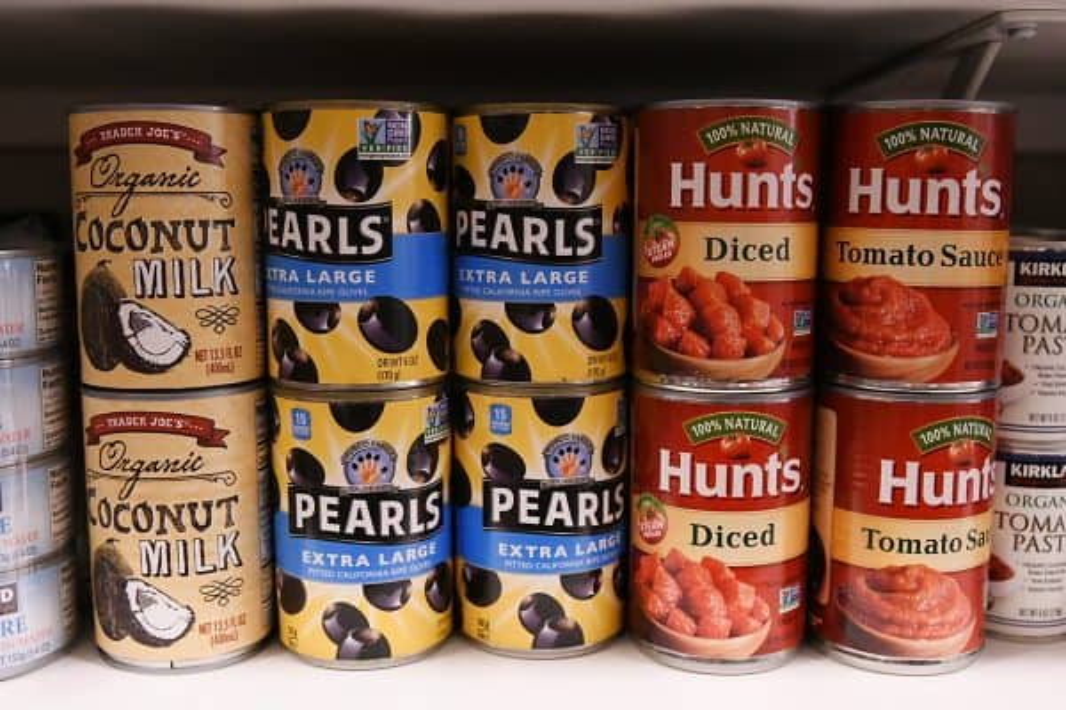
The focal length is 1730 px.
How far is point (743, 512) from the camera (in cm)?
68.5
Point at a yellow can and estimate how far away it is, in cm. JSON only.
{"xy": [356, 244], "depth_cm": 66.8}
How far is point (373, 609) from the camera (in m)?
0.693
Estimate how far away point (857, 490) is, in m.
0.691
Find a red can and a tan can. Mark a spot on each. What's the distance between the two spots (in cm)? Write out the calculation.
Red can: pixel (718, 528), depth ≈ 68.5 cm
Tan can: pixel (166, 247), depth ≈ 66.6 cm
Difference across the image ≈ 24.2 cm
Depth difference = 68.5 - 66.6 = 1.9 cm
Total distance = √(difference across the image² + depth difference²) = √(24.2² + 1.9²) = 24.3 cm
